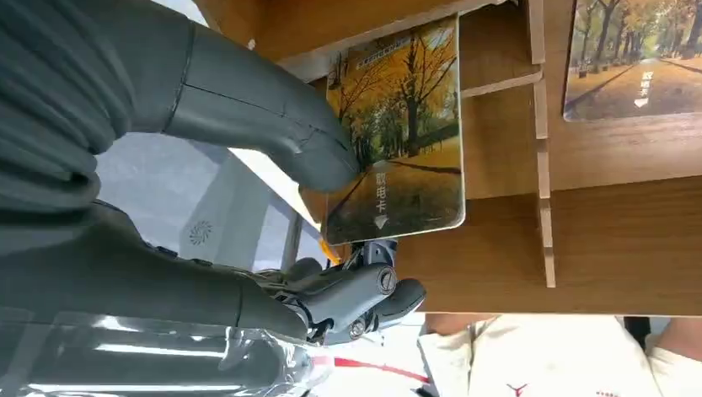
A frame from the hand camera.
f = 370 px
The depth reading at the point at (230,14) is 4.7 in.
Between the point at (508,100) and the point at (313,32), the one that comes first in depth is the point at (313,32).
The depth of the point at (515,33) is 4.4 in.
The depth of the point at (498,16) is 4.6 in.
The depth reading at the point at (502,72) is 4.3 in.
